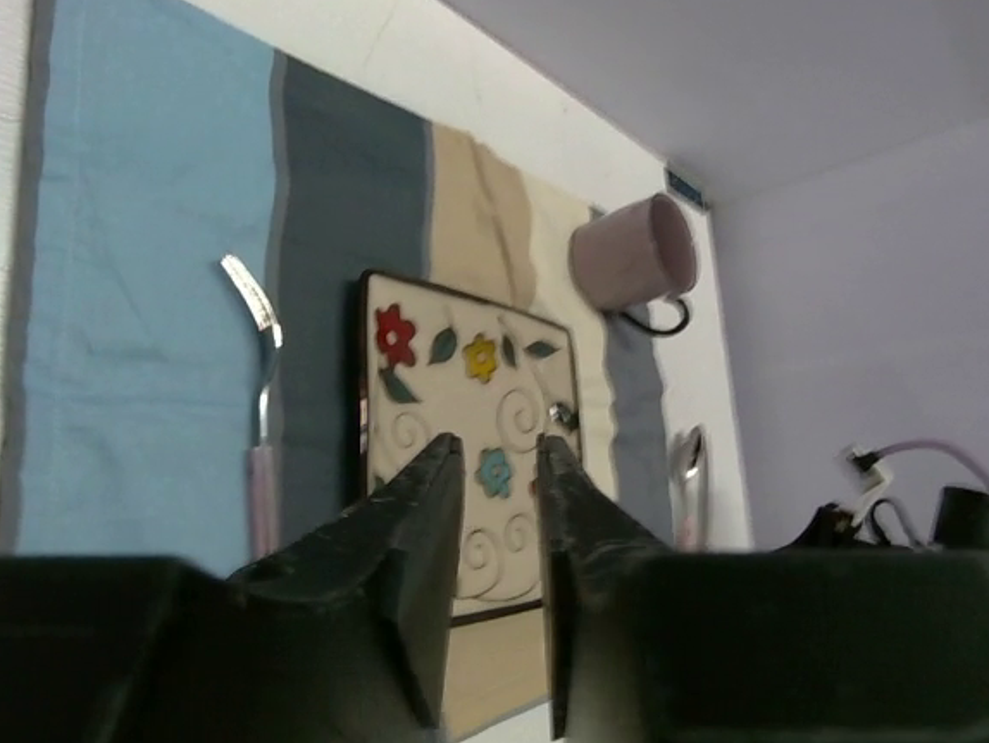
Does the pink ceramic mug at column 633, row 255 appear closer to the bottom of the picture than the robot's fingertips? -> no
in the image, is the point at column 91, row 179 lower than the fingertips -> no
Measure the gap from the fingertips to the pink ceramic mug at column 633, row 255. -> 443 millimetres
